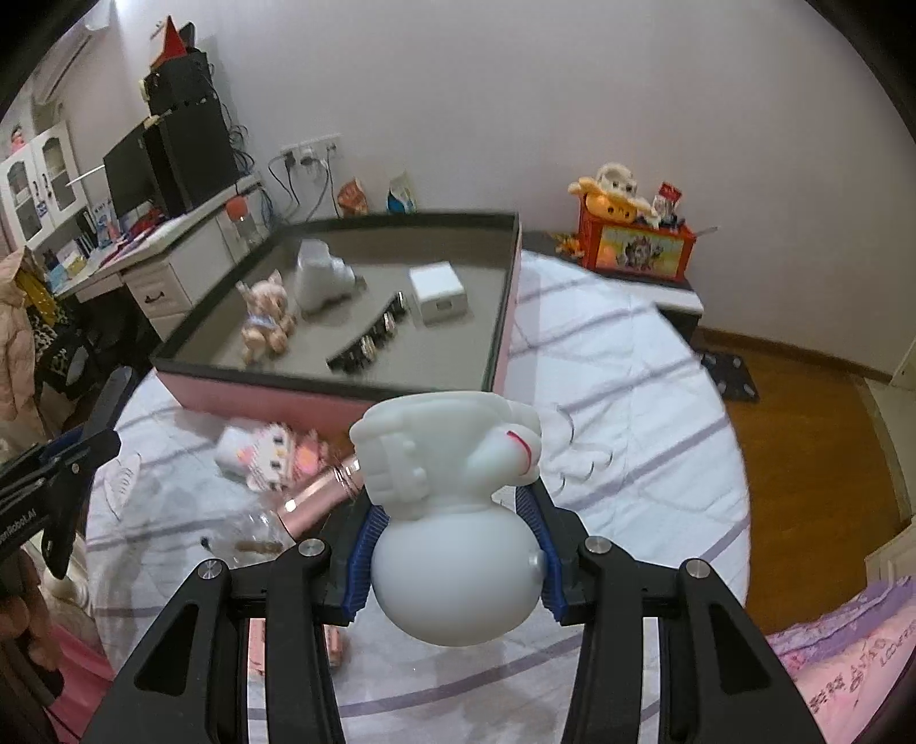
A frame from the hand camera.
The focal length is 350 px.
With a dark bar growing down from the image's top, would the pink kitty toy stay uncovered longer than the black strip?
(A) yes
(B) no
A
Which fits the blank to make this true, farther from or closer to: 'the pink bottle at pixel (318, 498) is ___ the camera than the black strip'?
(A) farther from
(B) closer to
B
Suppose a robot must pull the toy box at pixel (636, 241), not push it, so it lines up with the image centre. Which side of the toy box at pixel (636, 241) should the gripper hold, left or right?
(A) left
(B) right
A
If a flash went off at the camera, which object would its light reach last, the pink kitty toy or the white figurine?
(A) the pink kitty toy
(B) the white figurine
A
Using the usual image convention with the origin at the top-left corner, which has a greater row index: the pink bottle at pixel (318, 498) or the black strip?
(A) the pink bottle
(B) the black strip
A
